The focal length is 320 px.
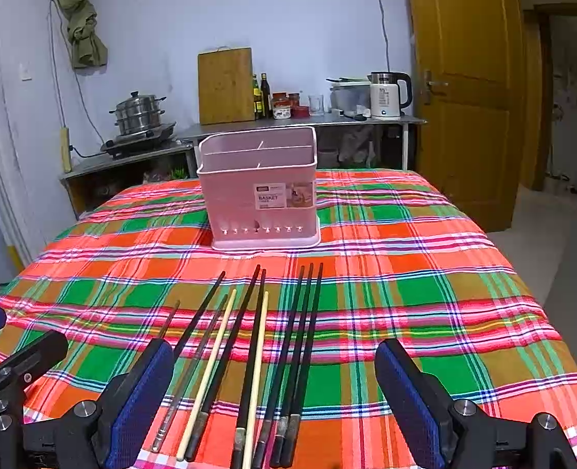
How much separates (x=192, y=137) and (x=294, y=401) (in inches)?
54.02

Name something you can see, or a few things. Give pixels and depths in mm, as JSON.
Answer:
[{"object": "kettle", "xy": [387, 96], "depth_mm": 1341}, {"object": "pink divided utensil basket", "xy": [261, 189], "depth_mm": 379}, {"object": "yellow door", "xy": [459, 65], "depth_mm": 1352}, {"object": "steamer pot", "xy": [138, 114], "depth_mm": 1397}, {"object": "cutting board", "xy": [225, 86], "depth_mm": 1634}, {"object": "plaid tablecloth", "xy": [403, 307], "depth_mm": 285}]

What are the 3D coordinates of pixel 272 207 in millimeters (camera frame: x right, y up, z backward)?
(-20, 33, -392)

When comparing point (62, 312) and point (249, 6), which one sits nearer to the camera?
point (62, 312)

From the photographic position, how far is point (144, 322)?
296 mm

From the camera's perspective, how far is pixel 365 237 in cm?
41.8

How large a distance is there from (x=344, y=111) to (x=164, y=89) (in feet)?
3.445

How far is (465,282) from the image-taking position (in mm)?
301

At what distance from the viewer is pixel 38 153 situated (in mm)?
1125

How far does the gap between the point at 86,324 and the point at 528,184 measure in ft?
11.644

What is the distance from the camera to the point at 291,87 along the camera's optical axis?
171.2 cm

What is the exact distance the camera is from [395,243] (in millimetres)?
395

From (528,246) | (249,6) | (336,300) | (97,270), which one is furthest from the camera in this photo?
(528,246)

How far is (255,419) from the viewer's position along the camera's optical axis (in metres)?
0.193

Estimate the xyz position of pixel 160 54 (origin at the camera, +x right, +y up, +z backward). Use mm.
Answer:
(-734, 1084, -1548)

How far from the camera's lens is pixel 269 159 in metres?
0.405

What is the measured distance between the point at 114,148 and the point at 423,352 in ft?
5.136

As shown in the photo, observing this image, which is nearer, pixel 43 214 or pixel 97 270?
pixel 97 270
